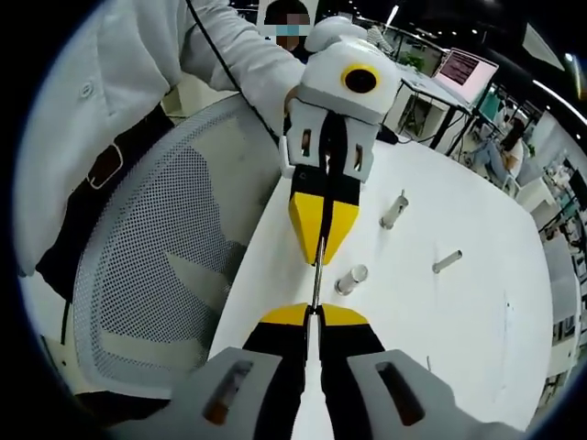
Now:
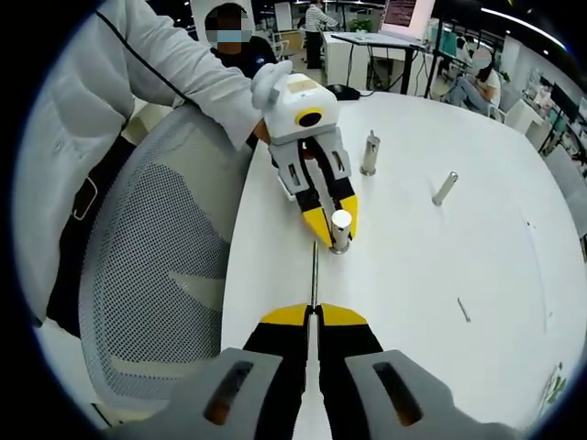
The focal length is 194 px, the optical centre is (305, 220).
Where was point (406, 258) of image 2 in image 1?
[396, 314]
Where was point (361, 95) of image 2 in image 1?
[399, 141]
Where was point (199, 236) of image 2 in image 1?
[213, 236]
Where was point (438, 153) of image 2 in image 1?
[451, 222]
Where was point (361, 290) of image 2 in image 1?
hidden
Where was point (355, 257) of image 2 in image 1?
[354, 301]
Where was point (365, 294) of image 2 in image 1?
hidden
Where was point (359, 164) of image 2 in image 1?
[381, 216]
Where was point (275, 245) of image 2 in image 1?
[286, 270]
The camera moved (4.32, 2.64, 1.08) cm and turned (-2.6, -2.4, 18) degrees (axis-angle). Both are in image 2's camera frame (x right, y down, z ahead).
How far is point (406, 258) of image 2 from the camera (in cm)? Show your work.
Same point in image 1: (396, 314)
Lens distortion: too large to triangulate
Depth by eye ≈ 21.5 cm
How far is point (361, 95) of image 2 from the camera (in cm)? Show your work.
Same point in image 1: (399, 141)
Lens distortion: too large to triangulate
Depth by eye ≈ 44.6 cm
